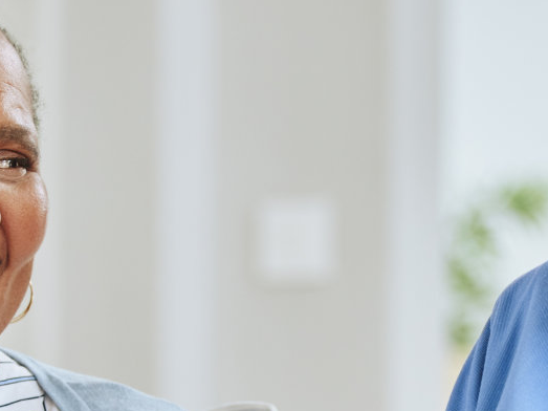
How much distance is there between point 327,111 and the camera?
106 inches

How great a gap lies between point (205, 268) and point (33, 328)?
57 cm

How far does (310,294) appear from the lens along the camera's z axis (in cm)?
270

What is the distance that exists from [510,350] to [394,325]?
5.11 feet

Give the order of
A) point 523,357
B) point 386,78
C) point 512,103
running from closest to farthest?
point 523,357 → point 386,78 → point 512,103

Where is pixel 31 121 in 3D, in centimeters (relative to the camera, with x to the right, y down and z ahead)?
(-21, -7, 130)

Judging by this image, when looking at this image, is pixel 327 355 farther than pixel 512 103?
No

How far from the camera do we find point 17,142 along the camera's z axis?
125cm

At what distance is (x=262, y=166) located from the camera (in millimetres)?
2713

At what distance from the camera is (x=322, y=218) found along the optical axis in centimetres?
269

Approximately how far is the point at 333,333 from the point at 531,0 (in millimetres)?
3418

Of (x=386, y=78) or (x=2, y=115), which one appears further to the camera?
(x=386, y=78)

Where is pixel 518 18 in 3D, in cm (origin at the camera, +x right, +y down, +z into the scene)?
(95, -73, 583)

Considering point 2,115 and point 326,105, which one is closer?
point 2,115

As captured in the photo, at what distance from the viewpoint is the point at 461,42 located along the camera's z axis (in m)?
5.90

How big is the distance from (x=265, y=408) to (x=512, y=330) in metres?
0.38

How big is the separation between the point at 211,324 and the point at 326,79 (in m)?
0.49

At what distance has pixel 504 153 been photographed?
5.82m

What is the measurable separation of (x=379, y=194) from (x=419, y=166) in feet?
0.39

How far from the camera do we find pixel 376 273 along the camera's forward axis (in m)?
2.69

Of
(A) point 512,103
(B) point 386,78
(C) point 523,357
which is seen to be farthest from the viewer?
(A) point 512,103

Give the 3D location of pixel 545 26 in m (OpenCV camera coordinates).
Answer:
(1.05, -0.69, 5.80)

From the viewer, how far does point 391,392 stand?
2681mm
